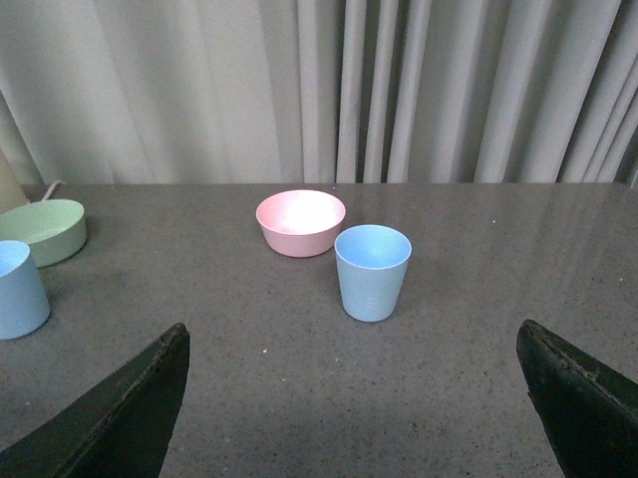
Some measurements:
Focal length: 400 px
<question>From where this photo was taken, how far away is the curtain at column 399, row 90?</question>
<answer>61.3 cm</answer>
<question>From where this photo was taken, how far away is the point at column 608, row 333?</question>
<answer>40.5 cm</answer>
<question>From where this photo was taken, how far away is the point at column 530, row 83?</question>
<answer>60.4 cm</answer>
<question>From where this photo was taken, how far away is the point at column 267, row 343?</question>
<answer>39.9 cm</answer>
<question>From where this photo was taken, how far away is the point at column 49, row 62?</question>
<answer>61.5 cm</answer>
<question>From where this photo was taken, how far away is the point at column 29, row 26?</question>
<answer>58.6 cm</answer>
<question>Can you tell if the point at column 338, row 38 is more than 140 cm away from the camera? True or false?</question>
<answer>false</answer>
